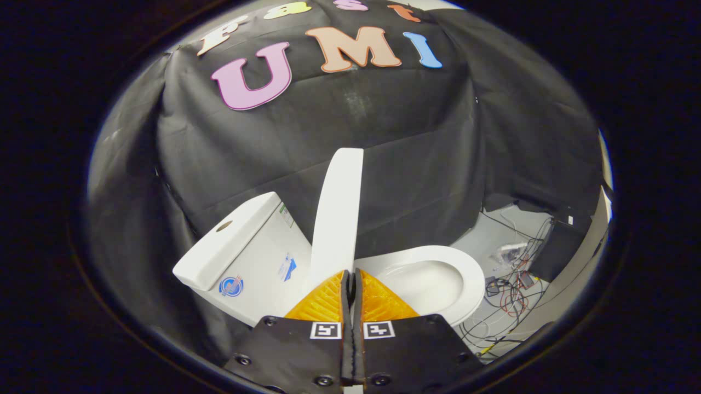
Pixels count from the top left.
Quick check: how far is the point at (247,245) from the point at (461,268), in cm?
Approximately 48.8 centimetres.
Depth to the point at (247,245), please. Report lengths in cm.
Approximately 28.0 centimetres.
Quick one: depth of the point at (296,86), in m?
Approximately 0.466 metres.
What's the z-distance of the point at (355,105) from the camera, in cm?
Approximately 55.8 centimetres.
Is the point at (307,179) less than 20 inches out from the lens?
No.
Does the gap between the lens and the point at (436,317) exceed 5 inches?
No.
